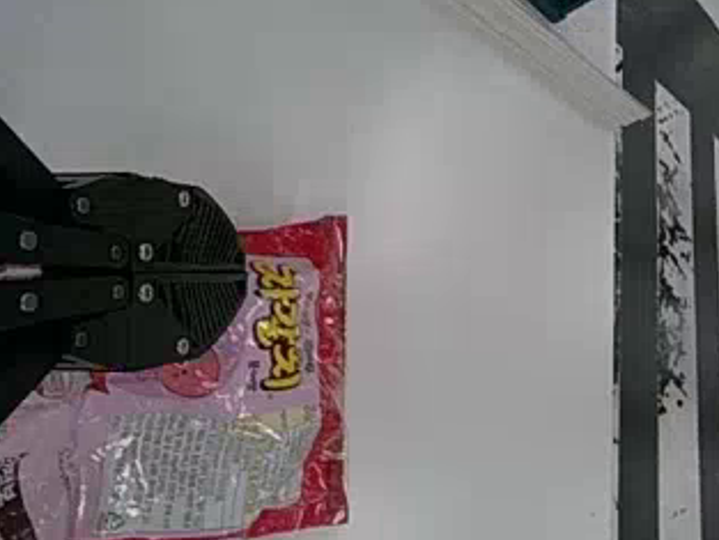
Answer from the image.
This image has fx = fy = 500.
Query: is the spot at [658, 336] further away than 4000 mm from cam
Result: No
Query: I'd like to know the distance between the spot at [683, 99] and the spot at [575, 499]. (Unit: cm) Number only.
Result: 288.3
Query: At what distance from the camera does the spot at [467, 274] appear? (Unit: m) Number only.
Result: 0.414
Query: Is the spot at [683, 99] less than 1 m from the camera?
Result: No
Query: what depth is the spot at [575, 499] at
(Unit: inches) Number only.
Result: 18.1
